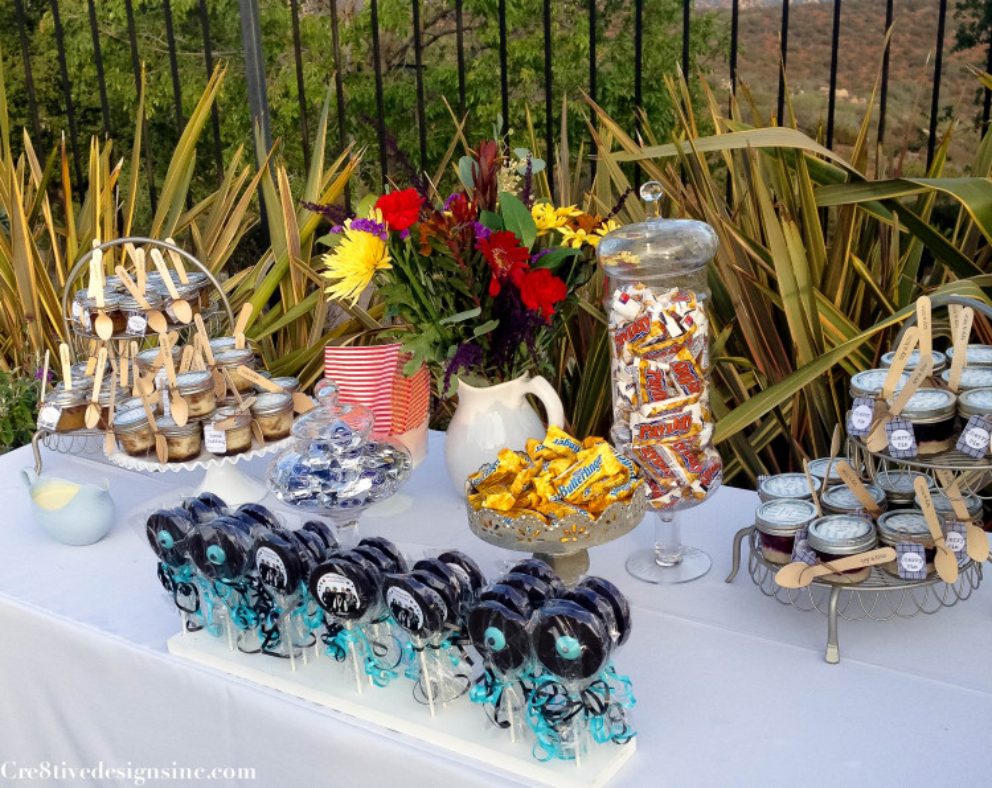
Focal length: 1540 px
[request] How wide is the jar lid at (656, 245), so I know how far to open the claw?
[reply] 14 cm.
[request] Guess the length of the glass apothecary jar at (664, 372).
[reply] 46 cm.
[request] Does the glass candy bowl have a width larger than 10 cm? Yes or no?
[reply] Yes.
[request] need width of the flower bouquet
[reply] 33 cm.
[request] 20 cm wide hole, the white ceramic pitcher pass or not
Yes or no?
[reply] Yes.
